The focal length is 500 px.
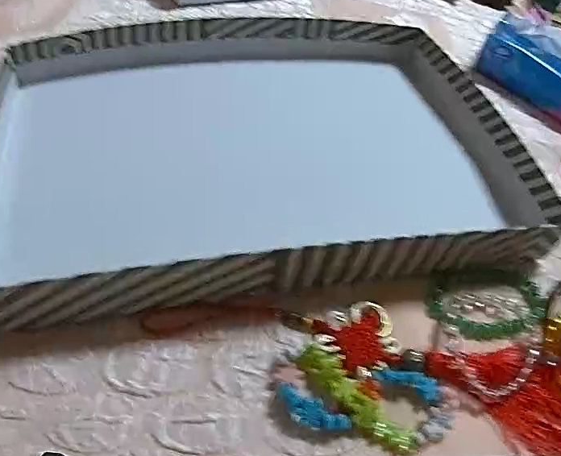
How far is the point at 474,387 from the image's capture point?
0.215 meters

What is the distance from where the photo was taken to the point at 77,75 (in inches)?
13.53

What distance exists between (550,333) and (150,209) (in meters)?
0.227

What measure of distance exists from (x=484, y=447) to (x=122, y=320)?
0.179 metres

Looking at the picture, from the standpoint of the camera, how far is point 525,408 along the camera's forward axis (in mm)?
215

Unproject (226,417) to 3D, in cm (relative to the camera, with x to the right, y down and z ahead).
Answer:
(-2.3, 7.8, 19.6)

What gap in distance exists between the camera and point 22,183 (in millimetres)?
268

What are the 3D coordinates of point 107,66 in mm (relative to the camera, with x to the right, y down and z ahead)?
(-128, -127, 348)

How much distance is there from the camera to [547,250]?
0.890ft

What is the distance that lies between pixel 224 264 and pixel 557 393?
183 mm

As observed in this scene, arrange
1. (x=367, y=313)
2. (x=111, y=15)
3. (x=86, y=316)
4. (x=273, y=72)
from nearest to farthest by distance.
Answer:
(x=86, y=316) < (x=367, y=313) < (x=273, y=72) < (x=111, y=15)

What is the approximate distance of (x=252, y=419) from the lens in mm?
197

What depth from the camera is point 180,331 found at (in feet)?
0.720

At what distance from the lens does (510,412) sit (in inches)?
8.37

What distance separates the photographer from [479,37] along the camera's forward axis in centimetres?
51.3

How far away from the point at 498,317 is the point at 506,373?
0.116 ft

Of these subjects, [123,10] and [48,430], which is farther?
[123,10]

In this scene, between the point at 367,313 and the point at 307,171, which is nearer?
the point at 367,313

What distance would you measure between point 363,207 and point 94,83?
0.696 ft

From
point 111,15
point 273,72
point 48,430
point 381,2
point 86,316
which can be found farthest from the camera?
point 381,2

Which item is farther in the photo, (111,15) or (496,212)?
(111,15)

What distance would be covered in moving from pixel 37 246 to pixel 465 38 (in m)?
0.474

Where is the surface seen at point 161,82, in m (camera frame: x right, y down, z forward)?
(-0.084, -0.108, 0.344)
